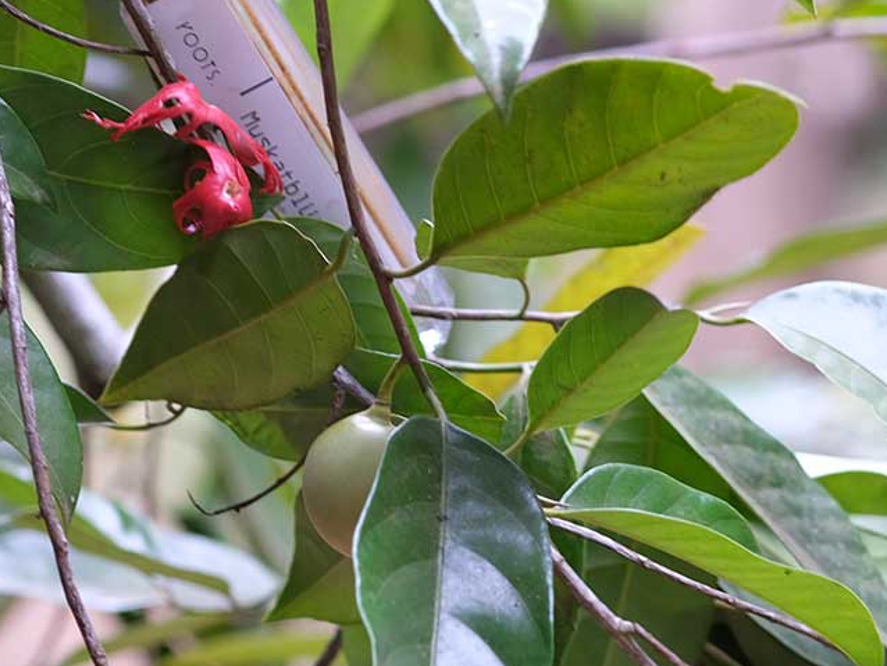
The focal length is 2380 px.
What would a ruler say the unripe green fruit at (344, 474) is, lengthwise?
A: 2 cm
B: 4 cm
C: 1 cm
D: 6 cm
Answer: B
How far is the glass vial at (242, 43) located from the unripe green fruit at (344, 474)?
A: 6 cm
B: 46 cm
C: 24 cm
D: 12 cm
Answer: D
